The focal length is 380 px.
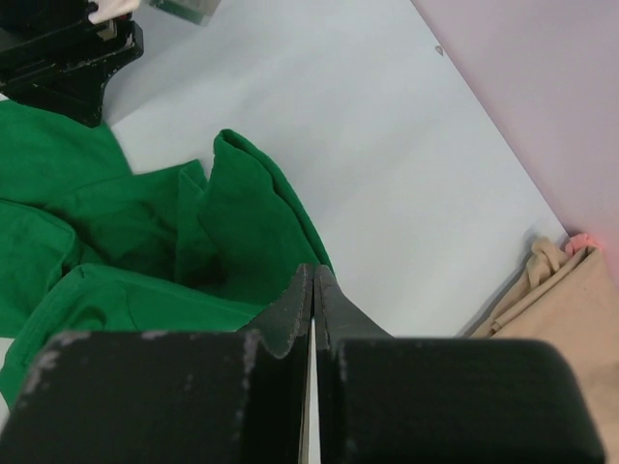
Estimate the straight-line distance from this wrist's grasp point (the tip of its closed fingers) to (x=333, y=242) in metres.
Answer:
0.25

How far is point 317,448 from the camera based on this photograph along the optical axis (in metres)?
0.09

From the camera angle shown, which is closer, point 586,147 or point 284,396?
point 284,396

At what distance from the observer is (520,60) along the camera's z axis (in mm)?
391

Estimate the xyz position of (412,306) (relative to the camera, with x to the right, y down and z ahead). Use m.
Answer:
(0.109, 0.080, 0.420)

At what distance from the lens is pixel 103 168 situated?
1.079 feet

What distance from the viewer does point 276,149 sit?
0.38 metres

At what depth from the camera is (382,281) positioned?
1.345 ft

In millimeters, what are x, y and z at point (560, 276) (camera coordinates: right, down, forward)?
(280, 48, 426)

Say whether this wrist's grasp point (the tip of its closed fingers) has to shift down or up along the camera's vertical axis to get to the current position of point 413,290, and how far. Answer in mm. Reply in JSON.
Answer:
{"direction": "down", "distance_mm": 45}

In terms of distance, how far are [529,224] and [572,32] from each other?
220 mm

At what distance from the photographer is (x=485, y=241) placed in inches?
17.75

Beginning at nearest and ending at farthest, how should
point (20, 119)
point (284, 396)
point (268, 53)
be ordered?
point (284, 396) < point (20, 119) < point (268, 53)

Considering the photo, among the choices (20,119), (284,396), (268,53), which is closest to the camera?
(284,396)

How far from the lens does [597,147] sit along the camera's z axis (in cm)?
39.4

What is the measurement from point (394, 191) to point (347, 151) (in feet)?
0.23

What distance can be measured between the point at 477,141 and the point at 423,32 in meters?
0.14

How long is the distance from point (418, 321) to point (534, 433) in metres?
0.41

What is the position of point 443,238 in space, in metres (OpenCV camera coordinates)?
(0.149, 0.004, 0.434)

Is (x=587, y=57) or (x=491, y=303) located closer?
(x=587, y=57)

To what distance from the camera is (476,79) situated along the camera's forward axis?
0.45 m

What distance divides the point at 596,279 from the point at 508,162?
0.550 feet

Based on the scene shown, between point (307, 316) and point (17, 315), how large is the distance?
0.32m

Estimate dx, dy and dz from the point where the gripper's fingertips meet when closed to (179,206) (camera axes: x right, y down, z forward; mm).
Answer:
(-118, -42, 186)

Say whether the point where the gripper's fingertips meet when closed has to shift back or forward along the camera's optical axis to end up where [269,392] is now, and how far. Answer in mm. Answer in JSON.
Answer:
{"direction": "back", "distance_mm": 103}

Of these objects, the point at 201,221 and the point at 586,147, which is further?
the point at 586,147

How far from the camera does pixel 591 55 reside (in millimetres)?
340
